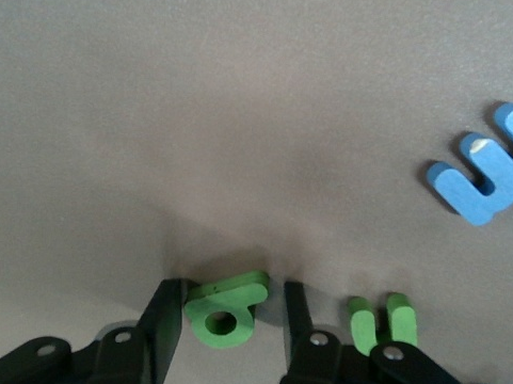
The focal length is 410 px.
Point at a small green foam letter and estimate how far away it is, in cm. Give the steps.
Pixel: (224, 305)
Edge pixels: (222, 279), (238, 345)
Apparent span = √((238 − 222)² + (345 − 279)²) = 68 px
True span ≈ 2.7 cm
Depth = focal length × true span ÷ apparent span = 410 × 2.7 ÷ 68 = 16.3 cm
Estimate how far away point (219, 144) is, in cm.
14.0
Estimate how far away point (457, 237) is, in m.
0.145
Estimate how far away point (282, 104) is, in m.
0.135
